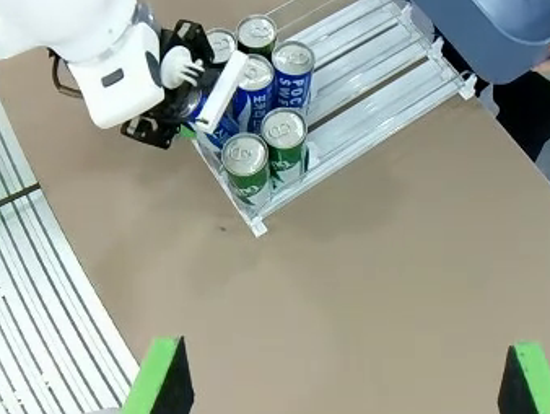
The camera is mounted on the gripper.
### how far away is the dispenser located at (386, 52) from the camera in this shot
about 83.5 cm

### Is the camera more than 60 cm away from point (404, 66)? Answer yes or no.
yes

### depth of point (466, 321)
about 71.1 cm

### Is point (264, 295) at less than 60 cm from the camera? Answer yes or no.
no

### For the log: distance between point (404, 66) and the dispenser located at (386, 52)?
about 3.4 cm

